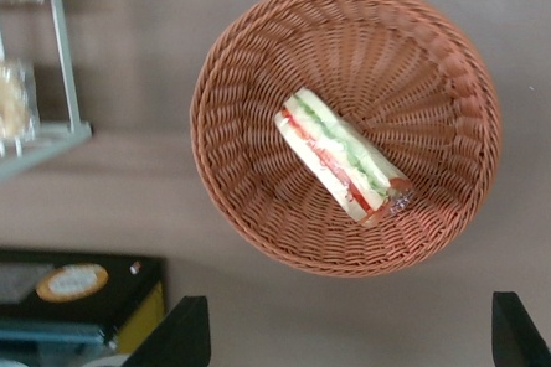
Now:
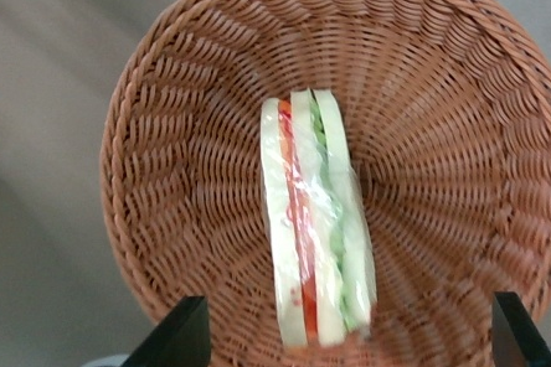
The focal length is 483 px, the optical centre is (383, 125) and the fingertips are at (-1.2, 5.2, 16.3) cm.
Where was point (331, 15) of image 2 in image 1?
[305, 28]
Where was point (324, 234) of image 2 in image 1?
[344, 160]
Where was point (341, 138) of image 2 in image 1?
[326, 109]
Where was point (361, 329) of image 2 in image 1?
[389, 190]
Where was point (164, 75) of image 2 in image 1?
[216, 100]
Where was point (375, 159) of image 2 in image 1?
[360, 109]
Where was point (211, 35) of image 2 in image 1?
[237, 65]
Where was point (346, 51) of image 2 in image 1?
[321, 45]
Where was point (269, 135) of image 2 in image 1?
[286, 131]
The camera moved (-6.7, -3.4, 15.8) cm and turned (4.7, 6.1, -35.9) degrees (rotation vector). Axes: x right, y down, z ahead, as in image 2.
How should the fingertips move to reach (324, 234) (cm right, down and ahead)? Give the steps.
Match in image 1: (344, 160)
Lens distortion: small
Without the rotation = (344, 160) rotated by (-4.7, -6.1, 35.9) degrees = (269, 152)
Parallax in y = 152 - 234 = -82 px
Pixels from centre = 152 - 125 = 27 px
Depth = (focal length * move down - pixels from centre * move ahead) / parallax = (483 * (-3.4) - 27 * 15.8) / (-82) = (-1642.2 - 426.6) / (-82) = -2068.8 / (-82) = 25.2 cm
Right of the camera = (x - centre x) * depth / focal length = (324 - 383) * 25.2 / 483 = -3.1 cm
Down from the camera = (y - centre y) * depth / focal length = (234 - 125) * 25.2 / 483 = 5.7 cm
From the fingertips = (right, down, depth) - fingertips = (-3.1, 5.7, 25.2) - (-1.2, 5.2, 16.3) = (-1.9, 0.5, 8.9) cm
Is that point where the fingertips would close? no
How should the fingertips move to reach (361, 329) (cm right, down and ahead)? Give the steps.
Match in image 1: (389, 190)
Lens distortion: small
Without the rotation = (389, 190) rotated by (-4.7, -6.1, 35.9) degrees = (288, 204)
Parallax in y = 204 - 329 = -125 px
Pixels from centre = 204 - 125 = 79 px
Depth = (focal length * move down - pixels from centre * move ahead) / parallax = (483 * (-3.4) - 79 * 15.8) / (-125) = (-1642.2 - 1248.2) / (-125) = -2890.4 / (-125) = 23.1 cm
Right of the camera = (x - centre x) * depth / focal length = (361 - 383) * 23.1 / 483 = -1.1 cm
Down from the camera = (y - centre y) * depth / focal length = (329 - 125) * 23.1 / 483 = 9.8 cm
From the fingertips = (right, down, depth) - fingertips = (-1.1, 9.8, 23.1) - (-1.2, 5.2, 16.3) = (0.1, 4.6, 6.8) cm
Is that point where the fingertips would close? no
